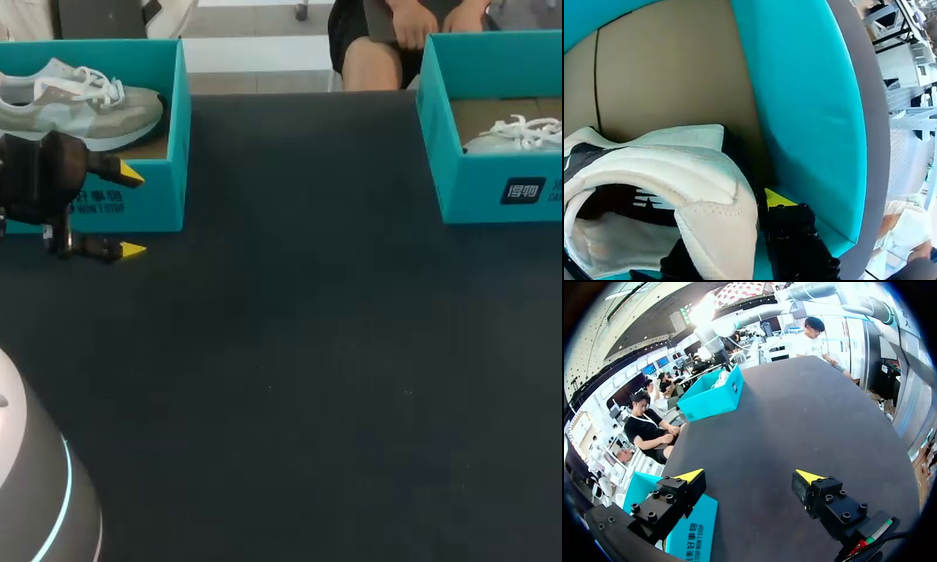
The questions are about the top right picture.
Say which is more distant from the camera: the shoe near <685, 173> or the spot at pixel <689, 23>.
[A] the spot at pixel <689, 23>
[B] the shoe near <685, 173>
A

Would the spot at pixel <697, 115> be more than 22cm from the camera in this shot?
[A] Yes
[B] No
B

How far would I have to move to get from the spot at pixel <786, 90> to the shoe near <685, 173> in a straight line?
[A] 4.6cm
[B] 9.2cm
B

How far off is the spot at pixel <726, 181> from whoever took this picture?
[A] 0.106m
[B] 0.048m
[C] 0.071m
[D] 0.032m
C

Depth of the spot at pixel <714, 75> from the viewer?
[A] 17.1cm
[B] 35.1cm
A

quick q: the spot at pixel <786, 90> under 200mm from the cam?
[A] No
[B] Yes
B

